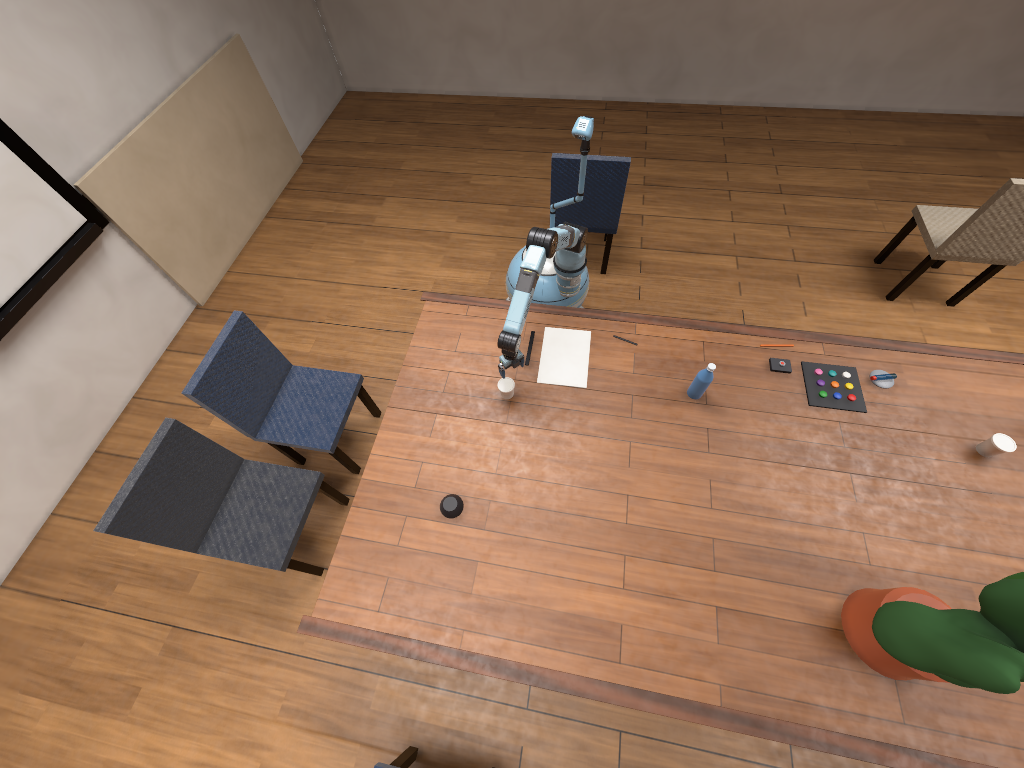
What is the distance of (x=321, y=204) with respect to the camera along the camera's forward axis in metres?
4.07

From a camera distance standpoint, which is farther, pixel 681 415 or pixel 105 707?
pixel 105 707

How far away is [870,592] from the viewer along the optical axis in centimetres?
148.9

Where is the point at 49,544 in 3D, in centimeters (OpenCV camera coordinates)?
(-280.3, 97.3, 257.3)

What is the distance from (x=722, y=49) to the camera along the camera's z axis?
413.5cm

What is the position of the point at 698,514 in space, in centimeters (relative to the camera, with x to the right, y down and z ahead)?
(75.5, 52.9, 171.9)

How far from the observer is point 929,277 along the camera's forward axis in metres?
3.23

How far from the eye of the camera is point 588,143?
209.8 cm

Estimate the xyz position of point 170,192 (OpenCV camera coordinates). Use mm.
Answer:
(-2490, -1396, 3095)

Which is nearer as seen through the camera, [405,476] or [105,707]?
[405,476]

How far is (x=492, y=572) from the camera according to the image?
1.65 m

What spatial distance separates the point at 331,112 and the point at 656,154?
367.7 cm

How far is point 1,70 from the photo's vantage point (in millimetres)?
2199

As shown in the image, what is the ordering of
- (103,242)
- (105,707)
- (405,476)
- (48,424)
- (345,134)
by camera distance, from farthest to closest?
(345,134) → (103,242) → (48,424) → (105,707) → (405,476)

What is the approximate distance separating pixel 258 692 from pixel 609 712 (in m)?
1.75

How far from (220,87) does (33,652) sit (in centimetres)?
397.3

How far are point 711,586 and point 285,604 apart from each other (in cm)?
217.8

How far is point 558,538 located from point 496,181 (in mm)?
3533

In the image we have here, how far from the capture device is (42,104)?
237.6 cm

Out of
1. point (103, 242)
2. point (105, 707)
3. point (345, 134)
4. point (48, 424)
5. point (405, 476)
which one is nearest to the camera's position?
point (405, 476)

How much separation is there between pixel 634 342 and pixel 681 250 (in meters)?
1.80

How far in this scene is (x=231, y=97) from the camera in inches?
137.59

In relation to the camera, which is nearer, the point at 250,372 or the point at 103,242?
the point at 250,372
